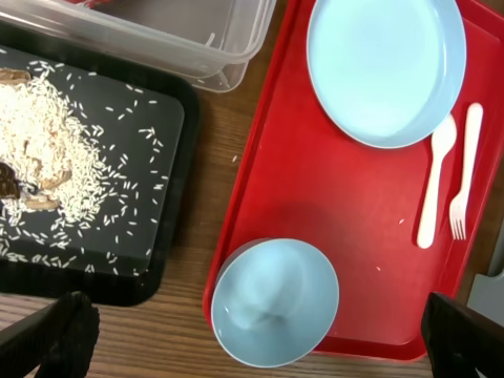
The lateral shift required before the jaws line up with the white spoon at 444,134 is 21 centimeters to the right.
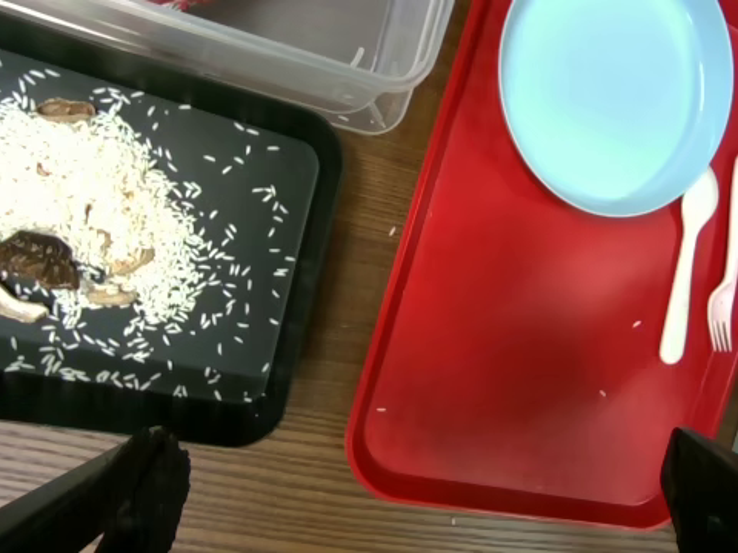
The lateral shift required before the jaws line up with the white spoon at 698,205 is 21 centimeters to the right.
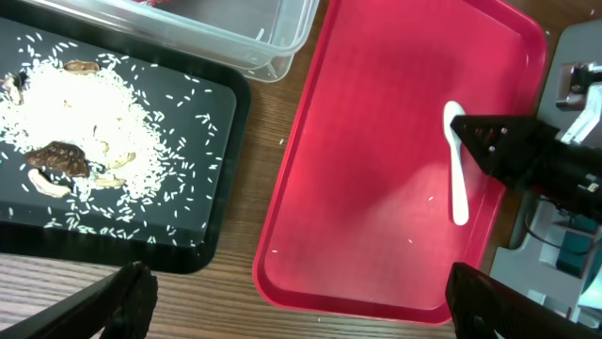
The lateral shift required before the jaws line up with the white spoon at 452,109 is 19 centimeters to the right.
